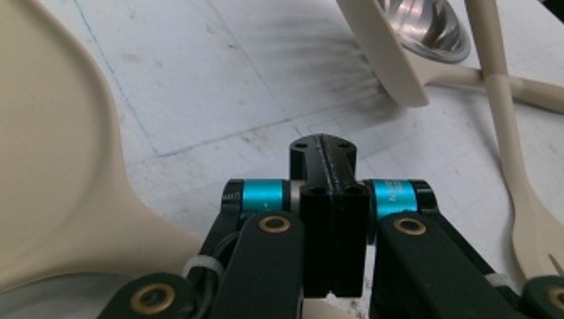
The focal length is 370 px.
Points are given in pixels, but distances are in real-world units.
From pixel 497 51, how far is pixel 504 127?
0.188ft

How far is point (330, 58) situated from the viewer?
0.692 ft

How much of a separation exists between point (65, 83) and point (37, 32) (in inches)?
0.99

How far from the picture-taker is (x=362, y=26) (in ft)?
0.496

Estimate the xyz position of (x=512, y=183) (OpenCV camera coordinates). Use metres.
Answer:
(0.135, 0.014, 0.214)

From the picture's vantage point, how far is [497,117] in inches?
9.14

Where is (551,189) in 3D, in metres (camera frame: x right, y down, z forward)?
(0.178, 0.020, 0.240)

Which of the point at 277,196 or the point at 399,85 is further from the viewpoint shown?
the point at 399,85

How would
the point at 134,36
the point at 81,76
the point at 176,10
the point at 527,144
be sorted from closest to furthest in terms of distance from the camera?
1. the point at 81,76
2. the point at 134,36
3. the point at 176,10
4. the point at 527,144

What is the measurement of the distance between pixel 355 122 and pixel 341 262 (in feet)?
0.392

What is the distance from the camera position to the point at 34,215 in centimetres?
10.3

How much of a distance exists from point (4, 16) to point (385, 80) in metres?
0.153

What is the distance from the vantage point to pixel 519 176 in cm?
21.5

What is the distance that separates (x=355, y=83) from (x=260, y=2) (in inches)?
2.86

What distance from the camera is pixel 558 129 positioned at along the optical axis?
0.304 metres

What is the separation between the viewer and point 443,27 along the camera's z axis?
0.289m

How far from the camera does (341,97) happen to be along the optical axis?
7.68 inches

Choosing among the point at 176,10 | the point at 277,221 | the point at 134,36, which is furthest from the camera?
the point at 176,10

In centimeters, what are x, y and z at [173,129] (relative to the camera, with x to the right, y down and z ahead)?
(-4.1, -1.2, 13.8)

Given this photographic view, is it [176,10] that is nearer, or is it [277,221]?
[277,221]

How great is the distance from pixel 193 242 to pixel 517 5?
22.32 inches

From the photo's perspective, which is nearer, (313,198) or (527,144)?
(313,198)

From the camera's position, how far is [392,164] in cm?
18.3
